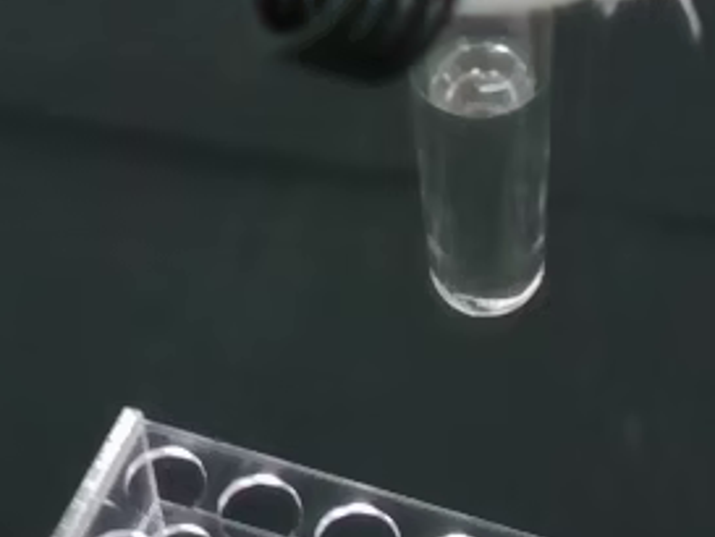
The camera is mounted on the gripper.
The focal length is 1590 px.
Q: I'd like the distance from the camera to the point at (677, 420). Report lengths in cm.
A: 46.8 cm.
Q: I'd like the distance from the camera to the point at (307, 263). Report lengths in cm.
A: 50.8 cm.
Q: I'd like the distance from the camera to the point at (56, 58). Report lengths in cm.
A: 57.4 cm.
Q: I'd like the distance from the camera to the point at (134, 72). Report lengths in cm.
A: 56.9 cm.
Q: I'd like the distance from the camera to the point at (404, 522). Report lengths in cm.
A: 44.2 cm.
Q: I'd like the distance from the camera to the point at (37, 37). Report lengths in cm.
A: 58.2 cm.
